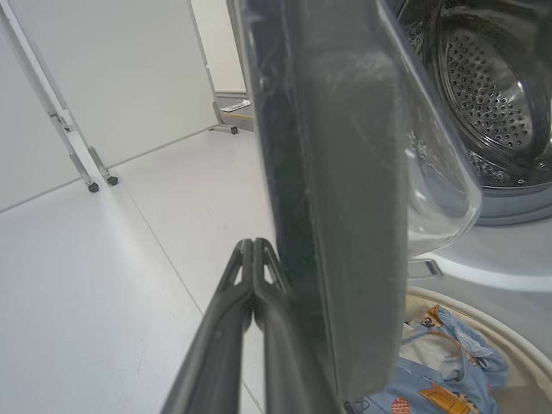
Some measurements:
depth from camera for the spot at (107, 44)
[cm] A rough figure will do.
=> 164cm.
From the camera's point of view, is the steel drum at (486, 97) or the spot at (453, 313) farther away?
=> The steel drum at (486, 97).
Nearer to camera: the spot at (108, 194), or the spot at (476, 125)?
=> The spot at (476, 125).
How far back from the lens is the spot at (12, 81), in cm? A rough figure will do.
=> 140cm.
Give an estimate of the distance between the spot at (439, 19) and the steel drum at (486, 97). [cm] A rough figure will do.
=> 18cm.
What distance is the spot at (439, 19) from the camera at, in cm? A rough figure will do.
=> 57cm.
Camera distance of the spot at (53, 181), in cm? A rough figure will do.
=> 167cm.
